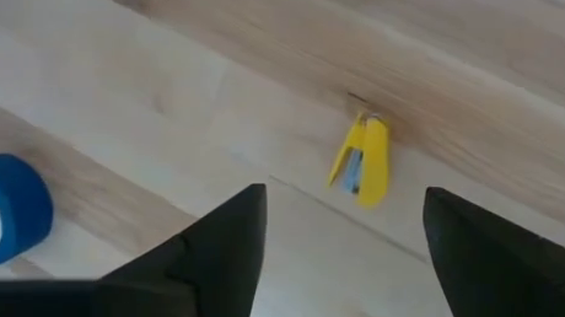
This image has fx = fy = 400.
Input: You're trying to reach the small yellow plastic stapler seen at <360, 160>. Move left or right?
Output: right
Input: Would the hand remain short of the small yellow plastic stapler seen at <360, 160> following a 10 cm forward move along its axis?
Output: No.
